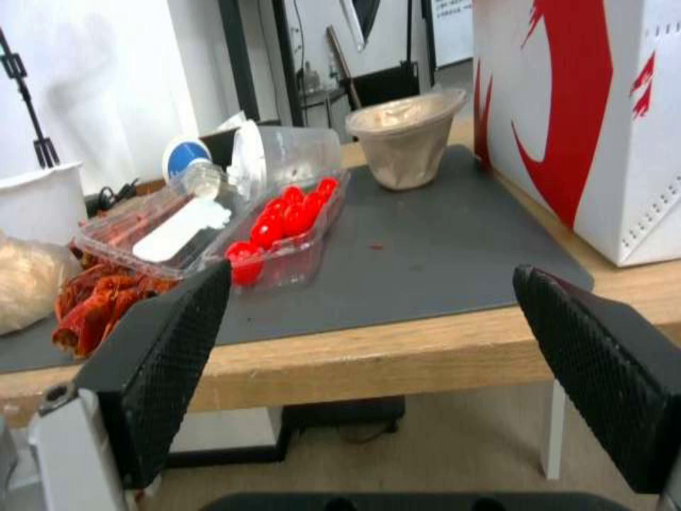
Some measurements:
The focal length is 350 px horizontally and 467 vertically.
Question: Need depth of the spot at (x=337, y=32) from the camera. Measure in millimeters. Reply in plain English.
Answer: Maybe 2611 millimetres.

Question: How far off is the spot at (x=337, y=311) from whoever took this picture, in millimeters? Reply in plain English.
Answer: Approximately 233 millimetres.

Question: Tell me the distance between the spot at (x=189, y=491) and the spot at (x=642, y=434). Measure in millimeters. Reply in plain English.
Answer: About 1315 millimetres.

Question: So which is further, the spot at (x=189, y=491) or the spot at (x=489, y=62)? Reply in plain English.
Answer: The spot at (x=189, y=491).

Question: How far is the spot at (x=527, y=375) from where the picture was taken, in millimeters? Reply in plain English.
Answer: The camera is 177 millimetres from the spot at (x=527, y=375).

